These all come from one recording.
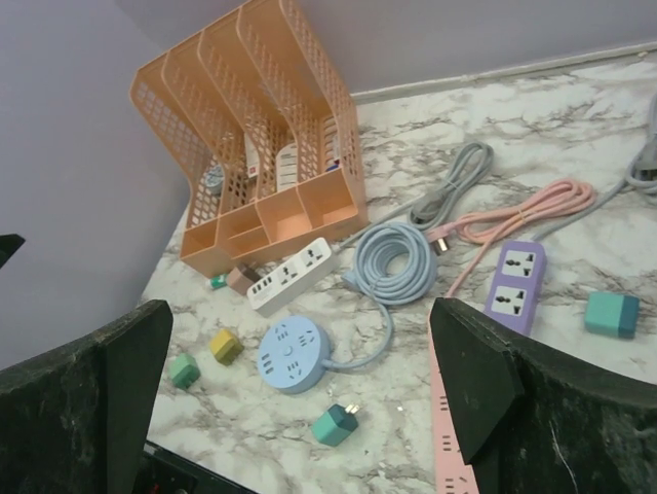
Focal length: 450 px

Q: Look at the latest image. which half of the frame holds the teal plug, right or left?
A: Right
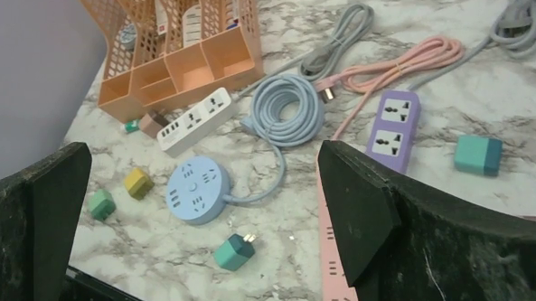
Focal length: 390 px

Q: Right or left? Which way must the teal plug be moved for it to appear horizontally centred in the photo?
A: Left
